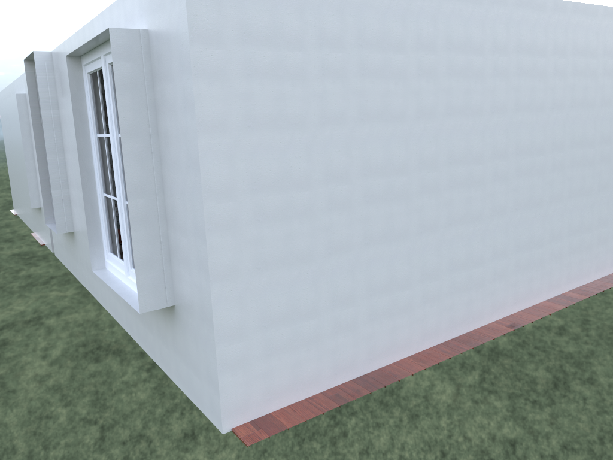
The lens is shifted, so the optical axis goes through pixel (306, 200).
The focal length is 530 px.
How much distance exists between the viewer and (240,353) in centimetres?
350

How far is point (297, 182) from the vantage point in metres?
3.62

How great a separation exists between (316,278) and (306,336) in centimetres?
43

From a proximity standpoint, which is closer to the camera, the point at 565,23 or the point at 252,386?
the point at 252,386

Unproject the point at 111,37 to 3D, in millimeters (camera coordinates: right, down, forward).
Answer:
(-1293, -1080, 3517)

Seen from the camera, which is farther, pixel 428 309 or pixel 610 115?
pixel 610 115

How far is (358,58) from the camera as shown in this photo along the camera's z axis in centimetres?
381

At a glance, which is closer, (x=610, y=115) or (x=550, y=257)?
(x=550, y=257)

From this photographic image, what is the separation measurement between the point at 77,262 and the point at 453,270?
5012mm

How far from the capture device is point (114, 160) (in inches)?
171

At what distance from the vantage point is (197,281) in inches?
138

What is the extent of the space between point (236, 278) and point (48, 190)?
538 cm

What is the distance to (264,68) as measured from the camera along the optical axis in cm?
339

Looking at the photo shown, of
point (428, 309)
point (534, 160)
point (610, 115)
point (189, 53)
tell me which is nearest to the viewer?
point (189, 53)

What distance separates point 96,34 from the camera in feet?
15.7

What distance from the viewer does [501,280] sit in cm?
504

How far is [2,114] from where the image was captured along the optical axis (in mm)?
13035

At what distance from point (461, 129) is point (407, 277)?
134cm

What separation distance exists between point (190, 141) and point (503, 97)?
296 centimetres

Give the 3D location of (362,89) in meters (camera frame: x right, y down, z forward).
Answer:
(0.41, -0.81, 3.86)

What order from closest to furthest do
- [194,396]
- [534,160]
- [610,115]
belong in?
[194,396] → [534,160] → [610,115]

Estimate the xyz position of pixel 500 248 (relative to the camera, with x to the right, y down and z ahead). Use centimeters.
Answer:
(182, 46, 498)

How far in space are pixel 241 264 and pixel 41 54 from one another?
4815mm
